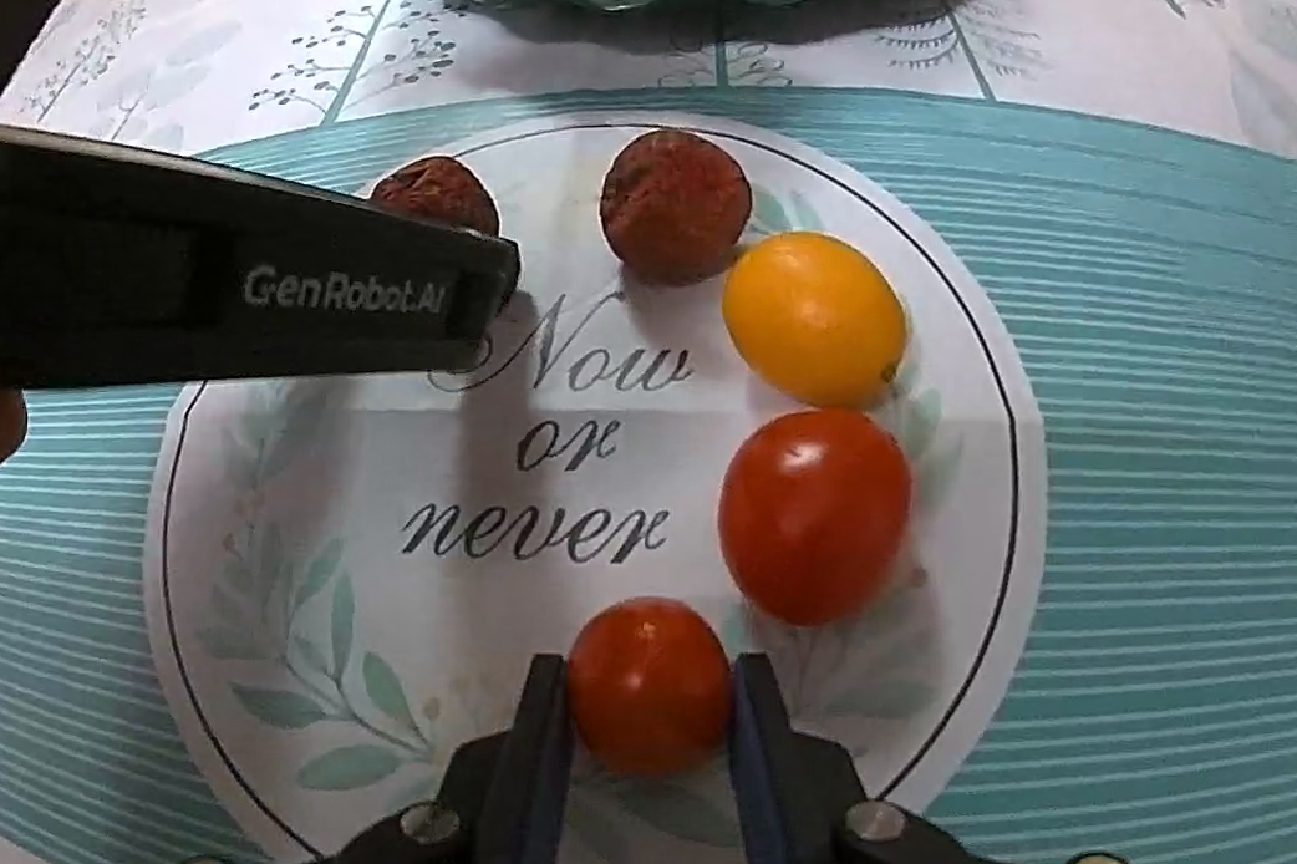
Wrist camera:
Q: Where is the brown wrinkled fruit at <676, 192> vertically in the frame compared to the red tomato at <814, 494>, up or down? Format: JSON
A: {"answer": "up"}
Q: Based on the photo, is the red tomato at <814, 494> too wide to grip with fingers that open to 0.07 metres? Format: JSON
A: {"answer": false}
